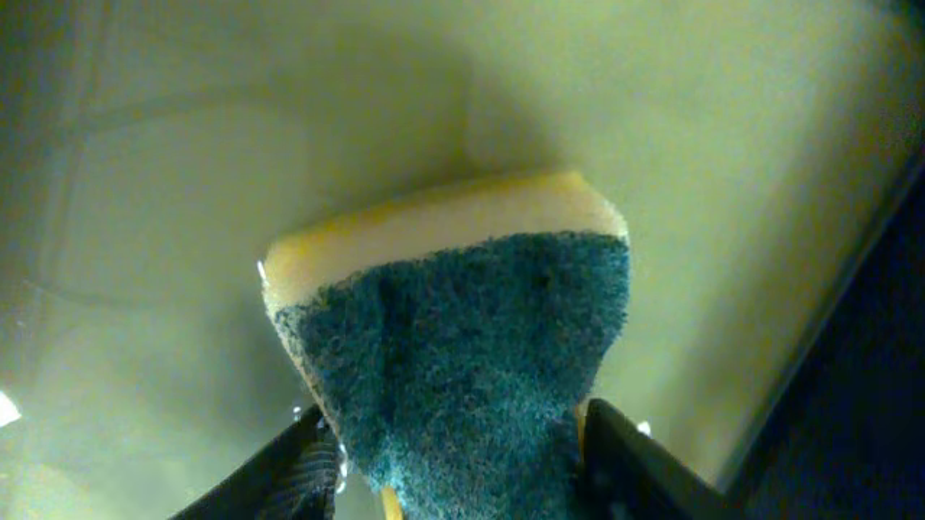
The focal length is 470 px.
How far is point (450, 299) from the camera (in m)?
0.066
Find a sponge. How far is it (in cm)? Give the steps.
Pixel: (444, 298)
Opposite edges: (286, 347), (611, 344)
Size in the image = √((611 − 286)² + (347 − 344)²) = 325 px
Physical size ≈ 4.9 cm
Distance from the camera = focal length × physical size ÷ size in the image = 470 × 4.9 ÷ 325 = 7.1 cm
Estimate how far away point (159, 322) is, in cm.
8.4
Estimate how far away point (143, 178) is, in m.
0.076
